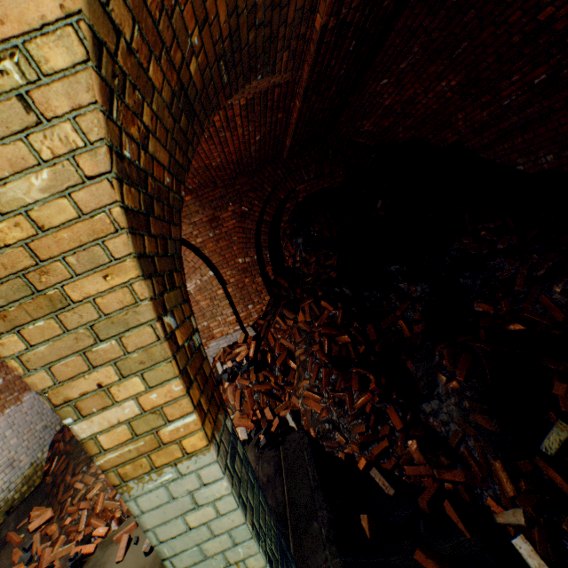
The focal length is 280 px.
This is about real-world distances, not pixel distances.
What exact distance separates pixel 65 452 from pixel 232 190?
21.0 feet

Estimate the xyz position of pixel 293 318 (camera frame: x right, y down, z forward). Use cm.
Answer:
(17, 63, 527)

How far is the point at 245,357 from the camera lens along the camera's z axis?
19.3 feet

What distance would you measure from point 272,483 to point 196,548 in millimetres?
2374

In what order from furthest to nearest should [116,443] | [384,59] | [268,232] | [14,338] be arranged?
1. [268,232]
2. [384,59]
3. [116,443]
4. [14,338]

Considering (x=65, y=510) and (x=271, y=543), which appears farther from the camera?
(x=65, y=510)

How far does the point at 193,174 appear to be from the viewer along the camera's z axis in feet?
16.7

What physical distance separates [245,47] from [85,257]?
202 cm

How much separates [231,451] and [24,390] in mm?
6747

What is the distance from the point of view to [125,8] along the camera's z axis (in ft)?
3.06

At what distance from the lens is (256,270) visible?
637 centimetres

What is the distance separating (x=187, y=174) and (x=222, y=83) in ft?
2.55

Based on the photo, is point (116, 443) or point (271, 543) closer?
point (116, 443)

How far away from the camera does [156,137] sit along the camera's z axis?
135 cm

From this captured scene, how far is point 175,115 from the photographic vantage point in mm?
1531

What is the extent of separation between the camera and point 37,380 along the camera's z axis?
1.18 m

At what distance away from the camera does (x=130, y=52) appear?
1.02 metres

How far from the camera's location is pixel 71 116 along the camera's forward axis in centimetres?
88

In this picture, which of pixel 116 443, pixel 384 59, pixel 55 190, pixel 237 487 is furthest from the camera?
pixel 384 59

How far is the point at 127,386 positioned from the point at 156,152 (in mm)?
1093

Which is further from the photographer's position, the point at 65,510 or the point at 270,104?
the point at 65,510

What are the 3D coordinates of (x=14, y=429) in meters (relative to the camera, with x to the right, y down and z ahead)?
(-5.11, 2.77, 5.39)

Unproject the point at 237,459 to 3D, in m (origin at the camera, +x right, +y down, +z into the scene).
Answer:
(-0.27, 1.01, 1.63)
